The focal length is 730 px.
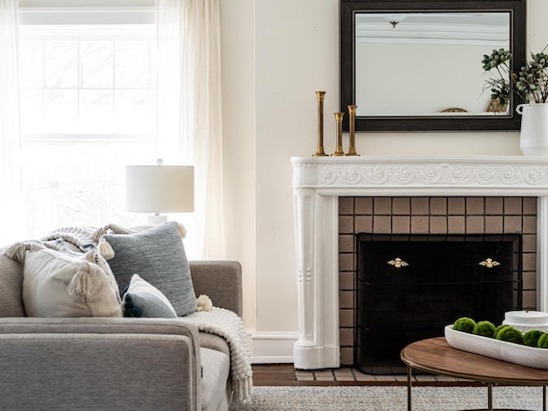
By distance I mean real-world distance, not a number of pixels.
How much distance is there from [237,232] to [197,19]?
1.36m

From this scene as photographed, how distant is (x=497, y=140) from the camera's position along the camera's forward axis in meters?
4.45

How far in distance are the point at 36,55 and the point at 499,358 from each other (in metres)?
3.57

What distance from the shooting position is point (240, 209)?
15.3ft

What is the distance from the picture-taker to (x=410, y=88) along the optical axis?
4422 mm

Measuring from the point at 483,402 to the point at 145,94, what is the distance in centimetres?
280

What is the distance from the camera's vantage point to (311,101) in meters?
4.44

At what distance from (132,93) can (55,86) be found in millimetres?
512

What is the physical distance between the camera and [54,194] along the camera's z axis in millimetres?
4802

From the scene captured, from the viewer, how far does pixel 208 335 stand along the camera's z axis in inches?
118

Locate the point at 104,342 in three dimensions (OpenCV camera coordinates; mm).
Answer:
(-485, 391, 2093)

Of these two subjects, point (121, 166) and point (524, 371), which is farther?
point (121, 166)

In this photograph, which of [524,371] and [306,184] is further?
[306,184]

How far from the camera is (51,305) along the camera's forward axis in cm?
230

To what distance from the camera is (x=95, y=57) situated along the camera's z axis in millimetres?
4828

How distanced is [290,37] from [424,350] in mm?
2308

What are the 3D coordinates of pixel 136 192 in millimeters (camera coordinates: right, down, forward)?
(-741, -72, 3938)

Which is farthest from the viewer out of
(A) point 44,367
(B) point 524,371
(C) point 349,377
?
(C) point 349,377

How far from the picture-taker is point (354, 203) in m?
4.28

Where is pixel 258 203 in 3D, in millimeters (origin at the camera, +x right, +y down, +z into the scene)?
(-93, -12, 4425)

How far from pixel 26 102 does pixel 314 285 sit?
228 centimetres

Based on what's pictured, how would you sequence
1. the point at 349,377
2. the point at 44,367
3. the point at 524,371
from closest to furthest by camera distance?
the point at 44,367 < the point at 524,371 < the point at 349,377

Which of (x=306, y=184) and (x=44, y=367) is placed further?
(x=306, y=184)
